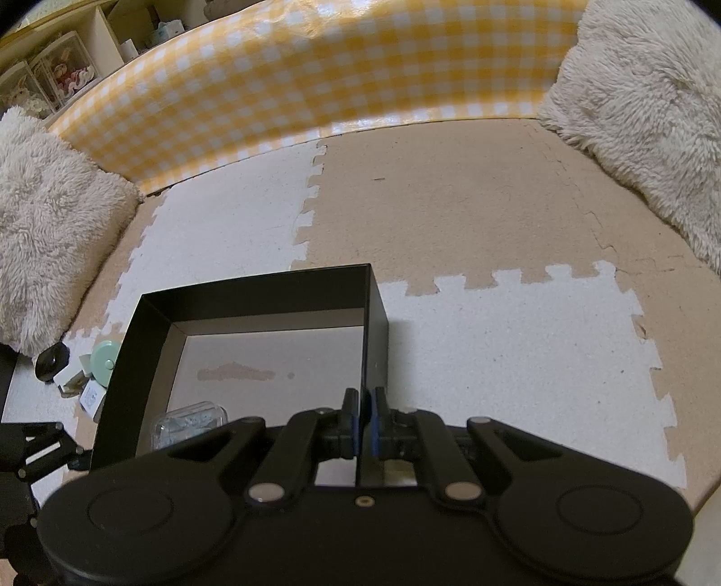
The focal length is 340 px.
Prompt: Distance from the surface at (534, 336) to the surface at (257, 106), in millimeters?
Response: Straight line: 433 mm.

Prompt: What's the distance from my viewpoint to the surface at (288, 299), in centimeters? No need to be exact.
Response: Roughly 23 cm from the viewpoint.

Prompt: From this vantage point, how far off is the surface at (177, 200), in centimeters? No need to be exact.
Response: It's about 44 cm away.

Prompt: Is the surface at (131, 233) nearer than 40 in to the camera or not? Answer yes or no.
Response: yes

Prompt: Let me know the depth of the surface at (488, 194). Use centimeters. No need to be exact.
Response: Maybe 30 cm.

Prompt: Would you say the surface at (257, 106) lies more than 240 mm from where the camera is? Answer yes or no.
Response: yes

